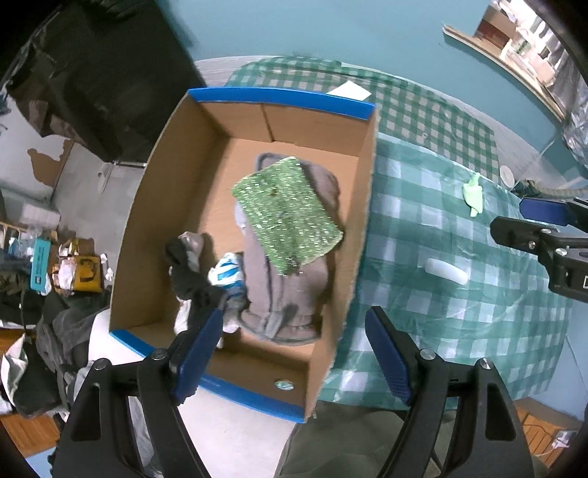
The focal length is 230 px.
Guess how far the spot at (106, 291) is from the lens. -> It's 1.022 metres away.
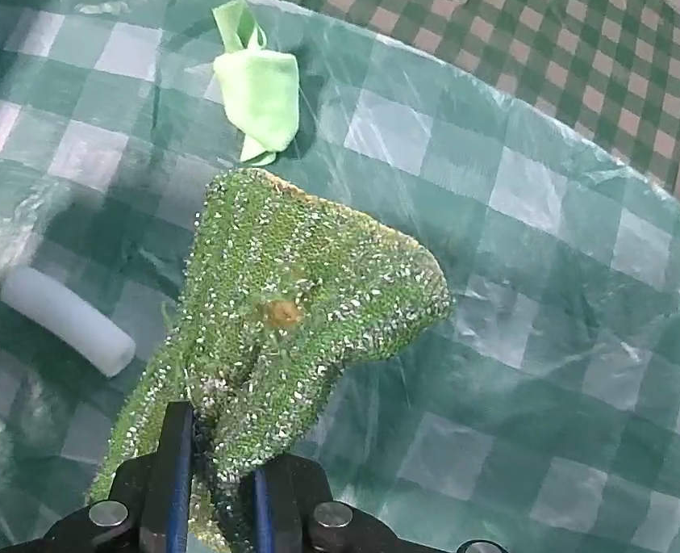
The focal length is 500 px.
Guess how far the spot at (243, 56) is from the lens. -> It's 0.180 metres away.
